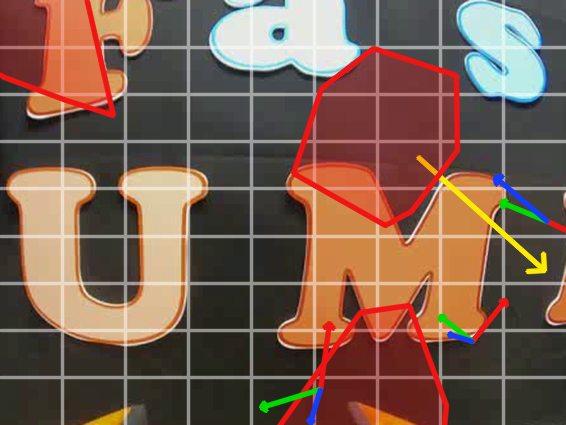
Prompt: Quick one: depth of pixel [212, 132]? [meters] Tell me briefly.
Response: About 0.62 meters.

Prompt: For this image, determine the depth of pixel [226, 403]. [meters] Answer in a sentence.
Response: Its depth is about 0.61 meters.

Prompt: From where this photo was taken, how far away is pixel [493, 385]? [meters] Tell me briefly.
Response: Estimated at 0.67 meters.

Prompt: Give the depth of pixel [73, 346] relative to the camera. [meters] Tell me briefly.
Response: Around 0.58 meters.

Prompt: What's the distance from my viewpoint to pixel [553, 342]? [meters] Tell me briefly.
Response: About 0.70 meters.

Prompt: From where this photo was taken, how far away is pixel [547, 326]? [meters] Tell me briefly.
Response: Roughly 0.69 meters.

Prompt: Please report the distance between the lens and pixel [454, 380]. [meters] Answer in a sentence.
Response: Pixel [454, 380] sits about 0.66 meters away.

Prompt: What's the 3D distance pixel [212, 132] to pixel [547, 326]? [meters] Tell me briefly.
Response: Around 0.77 meters, point to point.

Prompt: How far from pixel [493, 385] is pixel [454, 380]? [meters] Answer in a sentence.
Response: My estimate is 0.10 meters.

